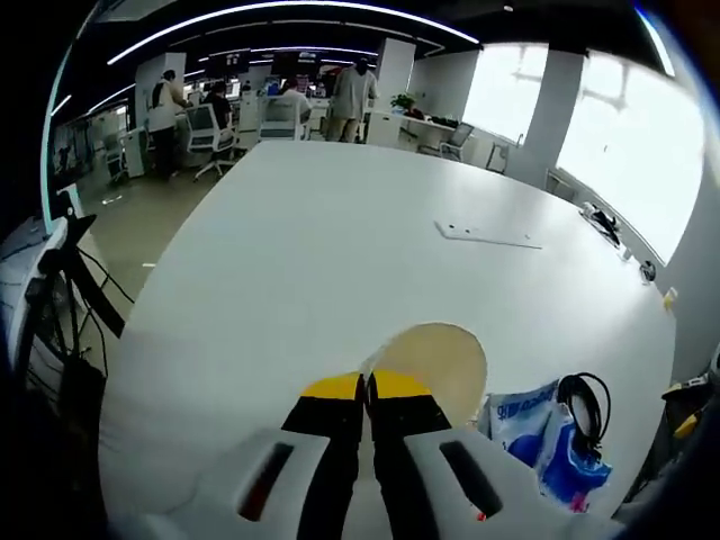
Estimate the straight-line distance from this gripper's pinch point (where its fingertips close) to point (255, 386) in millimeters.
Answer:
109

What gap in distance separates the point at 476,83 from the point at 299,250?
189.21 inches

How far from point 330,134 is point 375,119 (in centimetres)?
66.7

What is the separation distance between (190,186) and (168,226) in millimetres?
826

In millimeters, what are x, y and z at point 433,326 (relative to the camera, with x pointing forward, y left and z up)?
(116, -34, -30)

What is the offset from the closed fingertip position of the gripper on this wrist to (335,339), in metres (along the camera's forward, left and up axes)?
(0.090, 0.027, -0.015)

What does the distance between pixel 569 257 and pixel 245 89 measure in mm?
4277

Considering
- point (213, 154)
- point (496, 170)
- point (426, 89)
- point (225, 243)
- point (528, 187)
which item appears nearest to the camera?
point (225, 243)

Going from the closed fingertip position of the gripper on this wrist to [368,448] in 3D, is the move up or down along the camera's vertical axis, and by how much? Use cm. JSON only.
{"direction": "down", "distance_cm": 8.3}

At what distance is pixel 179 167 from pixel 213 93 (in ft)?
3.848

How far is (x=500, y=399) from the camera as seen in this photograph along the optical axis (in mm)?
158

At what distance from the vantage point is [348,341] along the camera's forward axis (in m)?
0.214

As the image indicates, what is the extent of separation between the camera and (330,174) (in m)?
0.514

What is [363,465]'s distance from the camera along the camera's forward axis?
0.130m

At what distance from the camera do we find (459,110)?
362.1cm

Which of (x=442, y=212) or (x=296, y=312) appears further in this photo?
(x=442, y=212)

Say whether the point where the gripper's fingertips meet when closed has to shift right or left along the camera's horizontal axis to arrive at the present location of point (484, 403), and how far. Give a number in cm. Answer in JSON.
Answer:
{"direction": "right", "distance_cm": 11.2}

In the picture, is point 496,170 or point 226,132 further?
point 496,170

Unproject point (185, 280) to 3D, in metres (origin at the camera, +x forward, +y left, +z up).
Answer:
(0.225, 0.221, -0.015)

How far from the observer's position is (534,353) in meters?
0.227

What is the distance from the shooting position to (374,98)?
2.135m

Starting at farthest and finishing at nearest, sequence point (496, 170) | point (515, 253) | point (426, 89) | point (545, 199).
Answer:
point (426, 89)
point (496, 170)
point (545, 199)
point (515, 253)

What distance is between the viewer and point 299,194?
42.0 cm

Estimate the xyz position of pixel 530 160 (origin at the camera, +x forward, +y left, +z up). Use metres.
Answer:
(2.301, -2.101, 1.398)

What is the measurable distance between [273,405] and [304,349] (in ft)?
0.197

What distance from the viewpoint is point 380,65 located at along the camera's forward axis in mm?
3803

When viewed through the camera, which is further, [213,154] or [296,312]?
[213,154]
